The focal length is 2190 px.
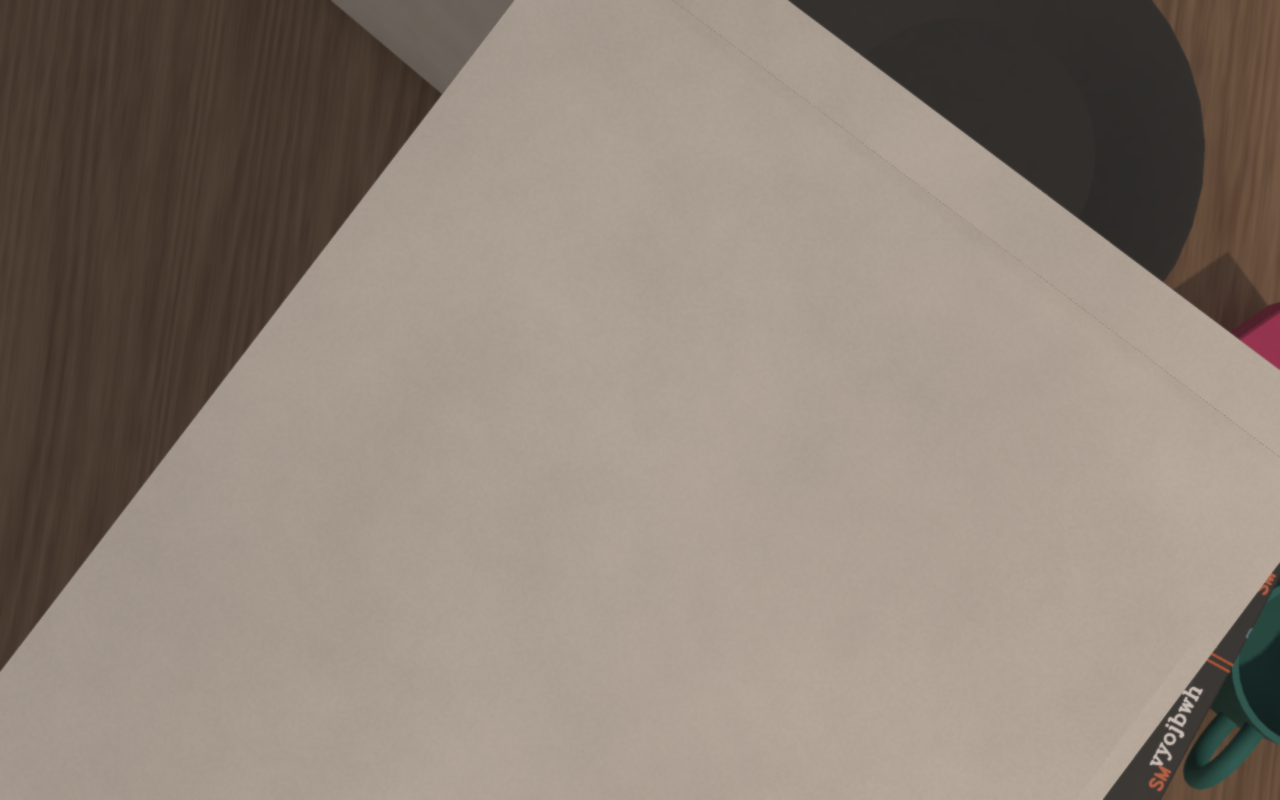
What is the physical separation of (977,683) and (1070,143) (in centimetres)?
66.7

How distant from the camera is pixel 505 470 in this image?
0.414 metres

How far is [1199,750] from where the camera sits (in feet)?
3.306

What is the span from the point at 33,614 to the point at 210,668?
25.95 inches

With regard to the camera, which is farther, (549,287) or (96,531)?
(96,531)

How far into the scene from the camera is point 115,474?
1039 mm

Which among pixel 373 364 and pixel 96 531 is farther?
pixel 96 531

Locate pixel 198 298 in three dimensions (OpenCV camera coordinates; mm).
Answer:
(-210, -48, 1041)

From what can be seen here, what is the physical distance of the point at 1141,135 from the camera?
1033 millimetres

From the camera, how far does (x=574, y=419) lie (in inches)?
16.30

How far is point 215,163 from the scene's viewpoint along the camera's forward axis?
1044 millimetres

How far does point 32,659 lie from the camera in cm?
41.2

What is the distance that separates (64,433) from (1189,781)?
1.796 feet

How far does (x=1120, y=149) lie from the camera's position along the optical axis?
1036 mm

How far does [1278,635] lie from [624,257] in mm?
702

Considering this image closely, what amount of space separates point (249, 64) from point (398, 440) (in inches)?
26.32

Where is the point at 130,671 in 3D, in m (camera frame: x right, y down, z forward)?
(-0.096, 0.051, 0.412)

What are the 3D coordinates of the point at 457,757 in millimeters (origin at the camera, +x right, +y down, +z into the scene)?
(-34, 67, 412)

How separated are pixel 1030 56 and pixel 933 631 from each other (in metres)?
0.675

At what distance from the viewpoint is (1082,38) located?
3.402 ft
